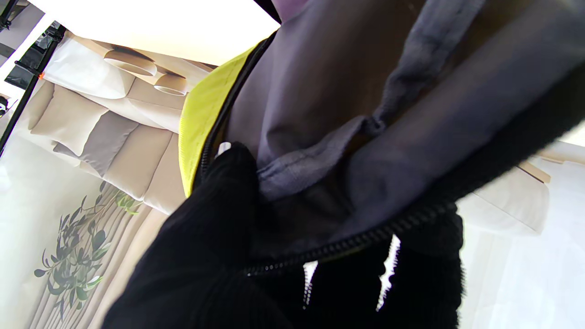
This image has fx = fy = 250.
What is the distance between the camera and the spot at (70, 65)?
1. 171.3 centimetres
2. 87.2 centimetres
2. 87.2 centimetres
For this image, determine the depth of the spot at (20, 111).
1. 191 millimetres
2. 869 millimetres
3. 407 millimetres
2. 869 millimetres
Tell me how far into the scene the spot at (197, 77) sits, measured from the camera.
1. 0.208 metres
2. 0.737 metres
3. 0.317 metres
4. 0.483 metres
2. 0.737 metres
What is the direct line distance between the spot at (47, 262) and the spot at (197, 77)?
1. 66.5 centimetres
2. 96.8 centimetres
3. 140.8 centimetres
1. 66.5 centimetres
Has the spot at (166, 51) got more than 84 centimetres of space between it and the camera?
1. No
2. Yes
1. No
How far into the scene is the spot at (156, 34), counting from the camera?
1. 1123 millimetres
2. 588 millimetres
2. 588 millimetres
